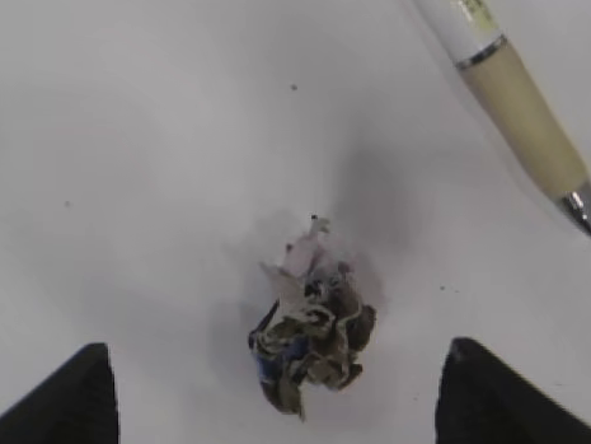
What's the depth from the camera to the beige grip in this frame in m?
0.137 metres.
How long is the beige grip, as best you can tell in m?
0.036 metres.
